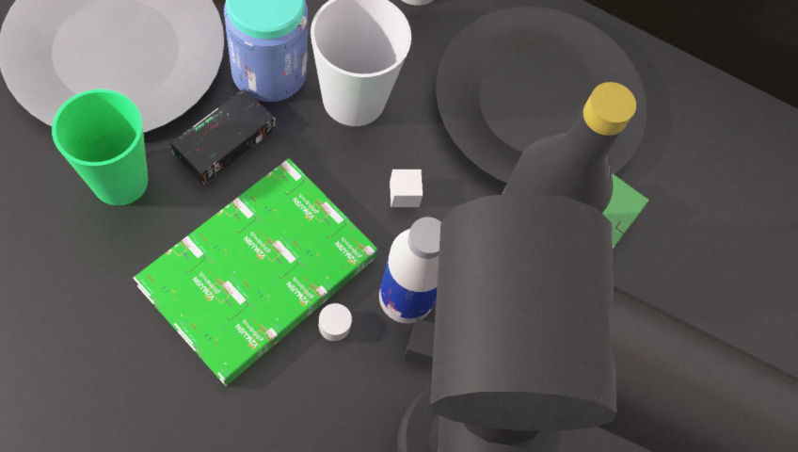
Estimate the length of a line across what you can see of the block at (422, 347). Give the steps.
Physical span ≈ 3.7 cm
Edge pixels: (418, 362), (430, 322)
Span in the image = √((430 - 418)² + (362 - 322)²) = 42 px
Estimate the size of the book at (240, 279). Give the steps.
Physical span ≈ 18.0 cm
Edge pixels: (179, 332), (330, 202)
Span in the image = √((330 - 179)² + (332 - 202)²) = 199 px
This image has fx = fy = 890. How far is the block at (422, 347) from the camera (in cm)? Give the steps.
Depth = focal length × physical span / span in the image = 890 × 3.7 / 42 = 78.4 cm
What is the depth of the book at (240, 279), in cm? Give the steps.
Depth = focal length × physical span / span in the image = 890 × 18.0 / 199 = 80.5 cm
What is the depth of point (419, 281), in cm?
71.2
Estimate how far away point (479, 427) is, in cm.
54.7
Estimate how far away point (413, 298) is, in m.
0.745
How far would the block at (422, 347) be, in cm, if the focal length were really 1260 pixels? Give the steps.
Depth = focal length × physical span / span in the image = 1260 × 3.7 / 42 = 111.0 cm
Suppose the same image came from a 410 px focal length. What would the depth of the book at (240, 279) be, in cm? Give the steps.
Depth = focal length × physical span / span in the image = 410 × 18.0 / 199 = 37.1 cm
